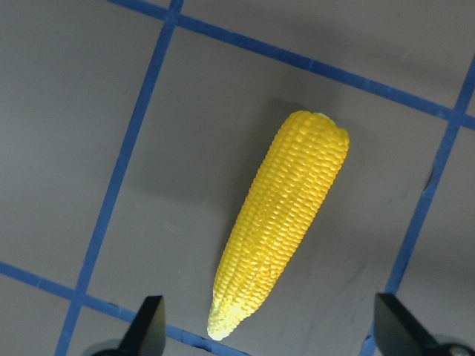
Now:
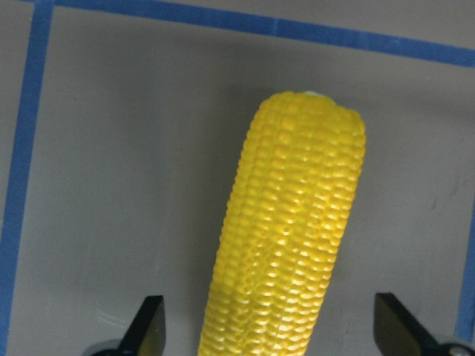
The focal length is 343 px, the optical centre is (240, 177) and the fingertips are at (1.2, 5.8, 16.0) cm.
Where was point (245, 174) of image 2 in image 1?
[272, 154]
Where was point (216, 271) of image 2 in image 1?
[244, 207]
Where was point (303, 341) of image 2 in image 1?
[285, 256]
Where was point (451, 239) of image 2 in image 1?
[396, 225]
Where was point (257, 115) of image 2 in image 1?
[286, 121]
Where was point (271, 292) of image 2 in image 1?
[273, 222]
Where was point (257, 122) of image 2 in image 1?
[286, 125]
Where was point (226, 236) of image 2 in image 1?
[254, 188]
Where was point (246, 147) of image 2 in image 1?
[275, 138]
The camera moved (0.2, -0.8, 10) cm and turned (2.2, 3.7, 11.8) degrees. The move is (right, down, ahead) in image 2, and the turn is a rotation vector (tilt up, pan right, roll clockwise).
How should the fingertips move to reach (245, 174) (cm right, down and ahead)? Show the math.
Same point in image 1: (272, 154)
Lens distortion: small, but the point shifts too little to triangulate reliably
Estimated depth ≈ 14.3 cm
Right of the camera = (x − centre x) × depth ÷ focal length = (245 − 240) × 14.3 ÷ 343 = 0.2 cm
Down from the camera = (y − centre y) × depth ÷ focal length = (174 − 177) × 14.3 ÷ 343 = -0.1 cm
Offset = (right, down, depth) − fingertips = (0.2, -0.1, 14.3) − (1.2, 5.8, 16.0) = (-1.0, -5.9, -1.7) cm
Between the fingers? no
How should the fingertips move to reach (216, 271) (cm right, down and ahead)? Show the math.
Same point in image 1: (244, 207)
Lens distortion: small
With the camera's turn undone = (244, 207) rotated by (-2.2, -3.7, -11.8) degrees = (229, 221)
Shift in y = 221 − 271 = -50 px
Pixels from centre = 221 − 177 = 44 px
Depth = (focal length × move down − pixels from centre × move ahead) ÷ shift = (343 × (-0.8) − 44 × 10) ÷ (-50) = (-274.4 − 440) ÷ (-50) = -714.4 ÷ (-50) = 14.3 cm
Right of the camera = (x − centre x) × depth ÷ focal length = (216 − 240) × 14.3 ÷ 343 = -1.0 cm
Down from the camera = (y − centre y) × depth ÷ focal length = (271 − 177) × 14.3 ÷ 343 = 3.9 cm
Offset = (right, down, depth) − fingertips = (-1.0, 3.9, 14.3) − (1.2, 5.8, 16.0) = (-2.2, -1.9, -1.7) cm
Between the fingers? no
